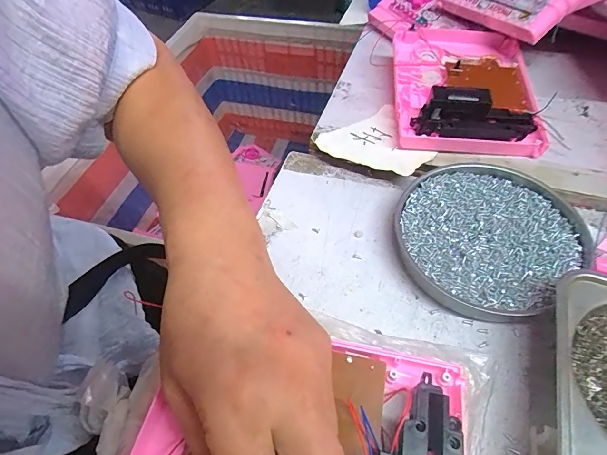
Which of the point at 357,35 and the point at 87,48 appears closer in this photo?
the point at 87,48

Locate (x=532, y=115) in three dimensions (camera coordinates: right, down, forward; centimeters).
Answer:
(20.5, -10.0, 32.6)

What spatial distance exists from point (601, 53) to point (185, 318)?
0.57 m

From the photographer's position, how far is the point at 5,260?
20.0cm

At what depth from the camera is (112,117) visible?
0.29 meters

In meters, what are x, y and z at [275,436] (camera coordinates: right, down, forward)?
(-0.011, 0.081, 0.142)

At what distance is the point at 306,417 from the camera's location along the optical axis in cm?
14.3

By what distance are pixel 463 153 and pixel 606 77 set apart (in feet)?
0.98

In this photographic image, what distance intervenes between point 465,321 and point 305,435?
0.17 meters

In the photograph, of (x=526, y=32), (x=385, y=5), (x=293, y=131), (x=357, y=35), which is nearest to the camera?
(x=526, y=32)

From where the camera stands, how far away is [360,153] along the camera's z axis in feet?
1.14

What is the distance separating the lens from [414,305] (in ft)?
0.89

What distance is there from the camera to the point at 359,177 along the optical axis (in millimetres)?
348

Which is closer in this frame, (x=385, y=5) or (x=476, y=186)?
(x=476, y=186)

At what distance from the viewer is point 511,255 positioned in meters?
0.28

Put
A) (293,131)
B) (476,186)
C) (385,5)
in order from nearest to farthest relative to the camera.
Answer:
(476,186) → (385,5) → (293,131)

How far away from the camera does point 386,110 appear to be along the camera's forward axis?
374 millimetres

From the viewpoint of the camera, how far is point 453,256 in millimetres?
281

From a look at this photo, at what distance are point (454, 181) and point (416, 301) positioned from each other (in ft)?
0.37

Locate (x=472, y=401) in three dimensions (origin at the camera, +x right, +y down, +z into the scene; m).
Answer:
(0.093, 0.096, 0.201)

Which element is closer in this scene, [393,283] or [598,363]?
[598,363]

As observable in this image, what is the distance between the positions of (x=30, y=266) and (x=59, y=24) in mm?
141
